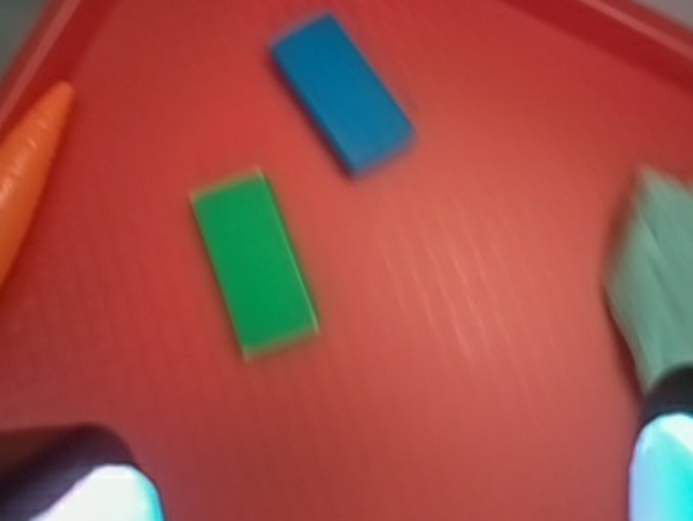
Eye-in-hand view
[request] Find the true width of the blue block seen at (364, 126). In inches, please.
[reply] 1.2 in
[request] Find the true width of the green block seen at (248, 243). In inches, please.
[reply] 1.1 in
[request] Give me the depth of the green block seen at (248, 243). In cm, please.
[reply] 23.5 cm
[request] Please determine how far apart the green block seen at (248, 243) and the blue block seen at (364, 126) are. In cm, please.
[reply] 6.2 cm
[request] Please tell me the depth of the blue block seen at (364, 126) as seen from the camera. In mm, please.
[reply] 246 mm
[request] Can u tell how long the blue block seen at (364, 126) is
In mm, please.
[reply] 61 mm
